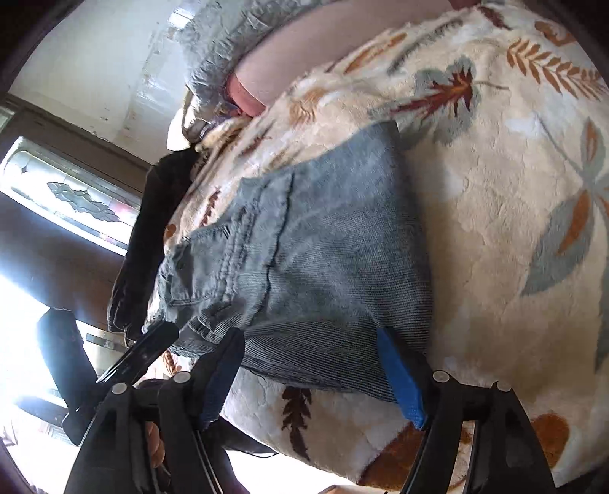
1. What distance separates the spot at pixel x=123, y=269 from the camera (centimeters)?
roughly 55.1 cm
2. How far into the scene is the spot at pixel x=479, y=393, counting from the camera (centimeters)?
roughly 6.1 cm
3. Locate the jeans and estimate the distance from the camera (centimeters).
x=304, y=258, 16.3 cm
